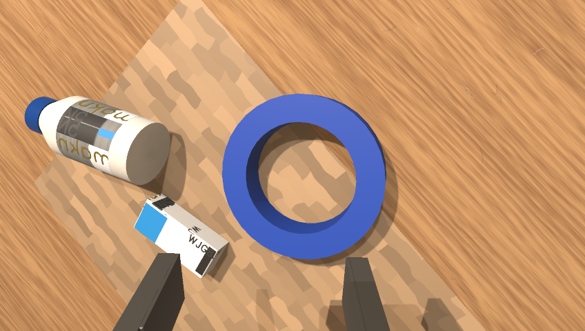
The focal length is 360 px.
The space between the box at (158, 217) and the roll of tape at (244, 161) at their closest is 0.031 meters.
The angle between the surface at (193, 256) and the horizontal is 0 deg.
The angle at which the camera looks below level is 72 deg.
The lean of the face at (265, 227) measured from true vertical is 90 deg.
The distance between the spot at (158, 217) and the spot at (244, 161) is 0.089 meters.
